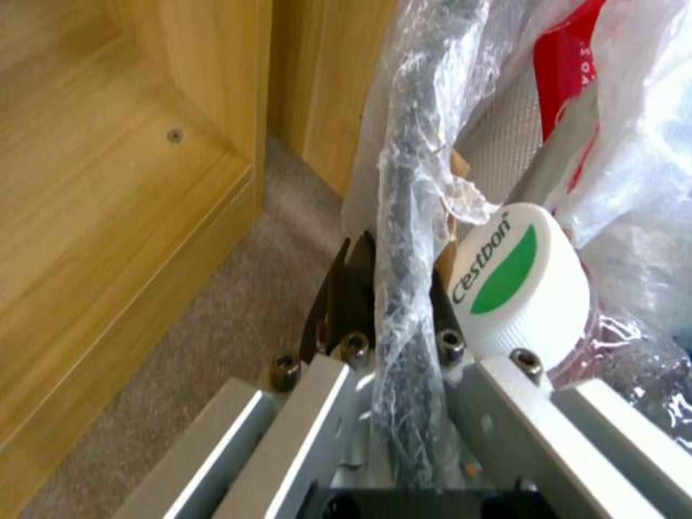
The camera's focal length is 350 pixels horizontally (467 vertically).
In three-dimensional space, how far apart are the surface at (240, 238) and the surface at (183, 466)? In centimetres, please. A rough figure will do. 36
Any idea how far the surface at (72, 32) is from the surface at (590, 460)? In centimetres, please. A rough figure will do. 48
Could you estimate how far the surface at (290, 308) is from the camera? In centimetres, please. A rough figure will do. 41
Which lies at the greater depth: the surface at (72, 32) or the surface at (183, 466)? surface at (72, 32)
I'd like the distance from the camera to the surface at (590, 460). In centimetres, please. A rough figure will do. 7
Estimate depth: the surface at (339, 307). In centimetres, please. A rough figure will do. 12
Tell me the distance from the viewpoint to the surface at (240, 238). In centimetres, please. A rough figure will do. 41
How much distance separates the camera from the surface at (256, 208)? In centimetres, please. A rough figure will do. 41
